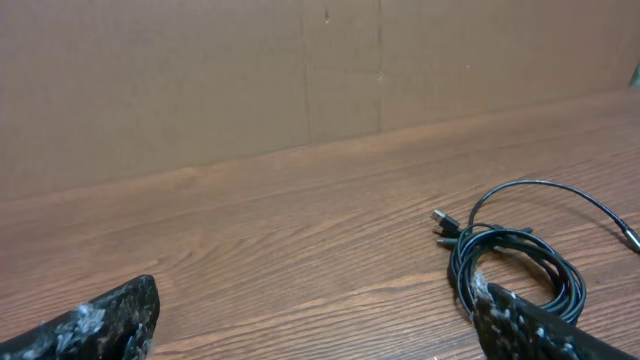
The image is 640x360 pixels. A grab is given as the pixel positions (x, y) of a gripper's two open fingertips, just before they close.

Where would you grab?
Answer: [[437, 269], [489, 277]]

